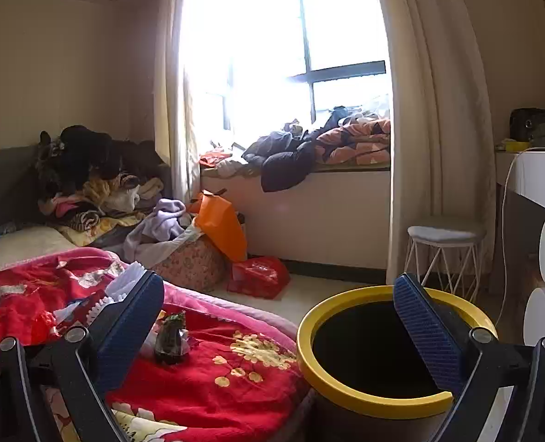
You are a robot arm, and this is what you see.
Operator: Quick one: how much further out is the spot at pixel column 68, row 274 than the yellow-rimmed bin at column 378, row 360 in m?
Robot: 0.09 meters
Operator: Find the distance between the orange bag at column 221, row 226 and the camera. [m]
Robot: 1.66 meters
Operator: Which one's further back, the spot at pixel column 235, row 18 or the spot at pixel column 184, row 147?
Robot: the spot at pixel column 235, row 18
